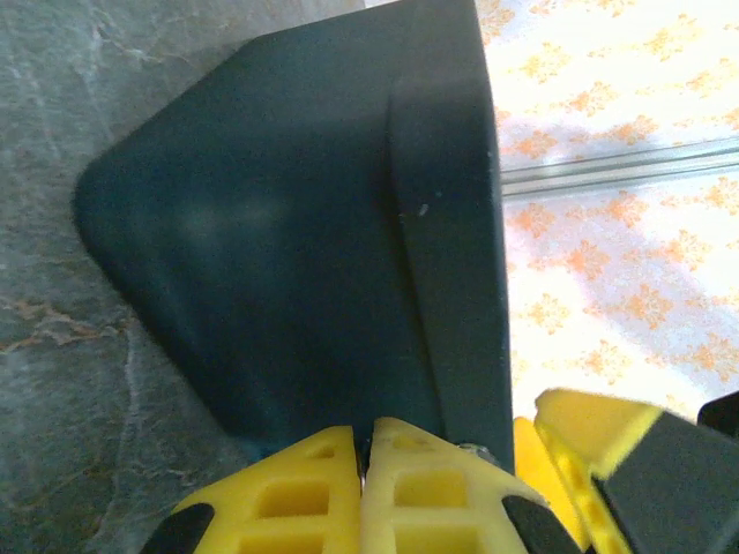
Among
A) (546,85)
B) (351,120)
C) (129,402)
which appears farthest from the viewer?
(546,85)

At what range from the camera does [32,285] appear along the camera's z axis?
7.4cm

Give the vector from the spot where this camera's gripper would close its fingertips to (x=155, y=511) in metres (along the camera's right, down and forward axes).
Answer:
(-0.045, 0.015, 0.002)

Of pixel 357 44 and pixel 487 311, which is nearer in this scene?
pixel 487 311

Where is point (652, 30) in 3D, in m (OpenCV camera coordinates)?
(0.290, -0.248, 0.451)

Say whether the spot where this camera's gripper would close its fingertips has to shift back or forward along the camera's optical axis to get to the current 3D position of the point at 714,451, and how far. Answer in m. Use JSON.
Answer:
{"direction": "forward", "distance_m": 0.047}

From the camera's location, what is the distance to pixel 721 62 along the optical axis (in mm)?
489

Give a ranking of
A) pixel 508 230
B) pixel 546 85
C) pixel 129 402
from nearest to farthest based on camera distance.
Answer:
pixel 129 402 → pixel 546 85 → pixel 508 230

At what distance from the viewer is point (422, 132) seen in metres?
0.064

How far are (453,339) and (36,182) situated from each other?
77 mm

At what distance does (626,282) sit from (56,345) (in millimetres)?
665

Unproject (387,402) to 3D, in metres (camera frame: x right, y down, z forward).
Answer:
(0.005, 0.027, 0.100)

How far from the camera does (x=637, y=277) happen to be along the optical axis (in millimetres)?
603

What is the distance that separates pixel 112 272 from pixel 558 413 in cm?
14.9

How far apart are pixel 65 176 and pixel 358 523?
0.077 m

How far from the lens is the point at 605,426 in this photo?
15.0 centimetres

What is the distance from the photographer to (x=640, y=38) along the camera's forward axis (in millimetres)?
459

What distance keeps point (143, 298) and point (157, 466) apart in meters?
0.037

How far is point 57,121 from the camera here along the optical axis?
8.1 cm

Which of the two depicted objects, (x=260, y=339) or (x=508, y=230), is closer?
(x=260, y=339)

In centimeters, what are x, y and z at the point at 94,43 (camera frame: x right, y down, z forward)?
(-5.4, -4.7, 9.1)

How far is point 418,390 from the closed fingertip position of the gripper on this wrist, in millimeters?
15

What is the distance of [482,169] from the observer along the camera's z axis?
63 mm

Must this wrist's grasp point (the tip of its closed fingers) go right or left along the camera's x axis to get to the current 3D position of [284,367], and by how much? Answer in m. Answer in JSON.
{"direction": "left", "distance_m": 0.018}

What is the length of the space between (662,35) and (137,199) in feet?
1.839

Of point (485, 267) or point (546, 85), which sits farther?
point (546, 85)

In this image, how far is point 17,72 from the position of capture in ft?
0.245
